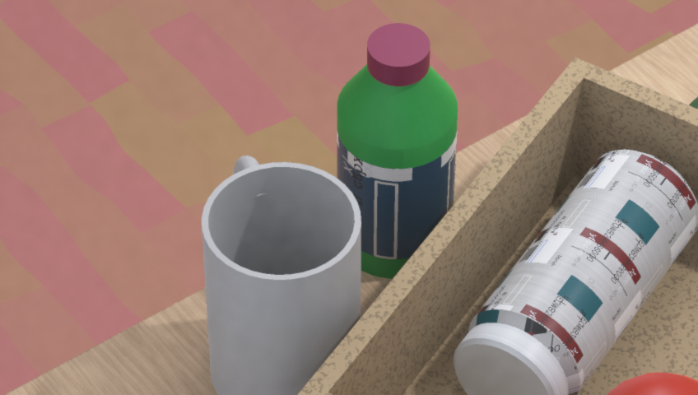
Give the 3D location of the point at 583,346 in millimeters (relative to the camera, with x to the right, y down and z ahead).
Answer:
(110, 70, 1228)

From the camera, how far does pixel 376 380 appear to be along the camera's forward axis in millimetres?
1227

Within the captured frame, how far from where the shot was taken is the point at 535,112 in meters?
1.297

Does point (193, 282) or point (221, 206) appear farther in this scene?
point (193, 282)

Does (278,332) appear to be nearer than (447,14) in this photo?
Yes

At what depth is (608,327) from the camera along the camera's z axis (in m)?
1.243

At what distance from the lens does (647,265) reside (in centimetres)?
126.5

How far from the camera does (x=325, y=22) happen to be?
2336 mm

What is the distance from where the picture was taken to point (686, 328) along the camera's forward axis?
129.6cm

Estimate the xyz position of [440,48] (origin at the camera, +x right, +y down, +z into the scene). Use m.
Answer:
(0.081, -0.131, 2.313)

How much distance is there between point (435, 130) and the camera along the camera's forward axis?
1257 millimetres

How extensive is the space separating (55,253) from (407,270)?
961 mm

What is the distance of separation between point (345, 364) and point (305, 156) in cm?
104.3

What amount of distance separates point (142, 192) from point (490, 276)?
91.6 cm

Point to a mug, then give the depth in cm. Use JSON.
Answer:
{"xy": [278, 311], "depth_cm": 119.5}

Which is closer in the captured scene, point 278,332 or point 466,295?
point 278,332

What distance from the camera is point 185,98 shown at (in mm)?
2271

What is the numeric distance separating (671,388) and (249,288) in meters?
0.195
